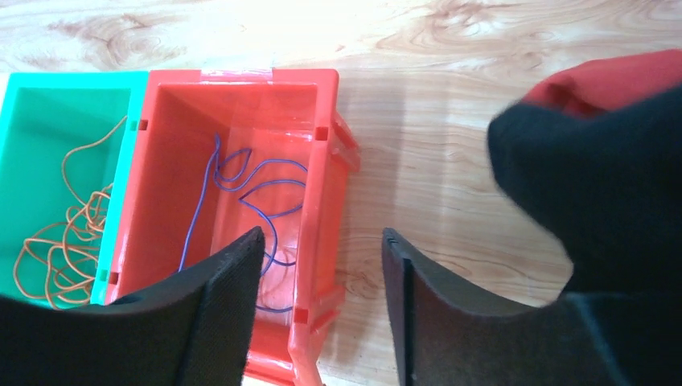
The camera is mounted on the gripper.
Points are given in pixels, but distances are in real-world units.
Q1. How far are the spot at 34,273 and the spot at 529,58 from each other?
A1. Close to 38.2 cm.

Q2. depth of the spot at 34,273
A2. The camera is 25.3 cm from the spot at 34,273.

Q3. What's the range from the camera to the spot at 533,21?
A3. Maybe 22.9 cm.

Q4. Depth of the spot at 145,263 from the viewer?
A4. Estimated at 20.6 cm.

Q5. Any idea how far the spot at 533,21 is from the spot at 543,230?
A5. I get 13.9 cm.

